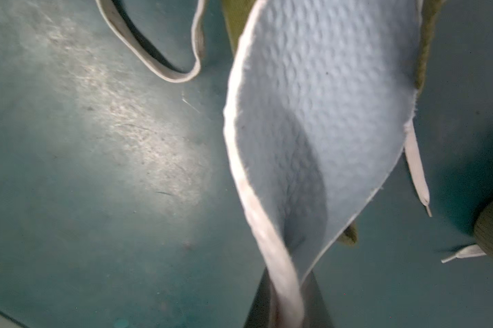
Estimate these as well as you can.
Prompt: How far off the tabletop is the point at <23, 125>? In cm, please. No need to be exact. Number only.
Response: 0

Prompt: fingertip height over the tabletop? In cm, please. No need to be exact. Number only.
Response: 10

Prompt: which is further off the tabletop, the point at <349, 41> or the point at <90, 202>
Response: point at <349, 41>

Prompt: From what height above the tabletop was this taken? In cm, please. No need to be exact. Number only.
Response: 17

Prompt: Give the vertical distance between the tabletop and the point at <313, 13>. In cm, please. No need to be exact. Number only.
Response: 7

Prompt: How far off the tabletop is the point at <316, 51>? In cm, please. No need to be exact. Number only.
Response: 8

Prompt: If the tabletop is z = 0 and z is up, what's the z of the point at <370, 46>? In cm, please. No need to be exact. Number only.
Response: 7

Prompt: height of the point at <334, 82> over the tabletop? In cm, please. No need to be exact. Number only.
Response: 8

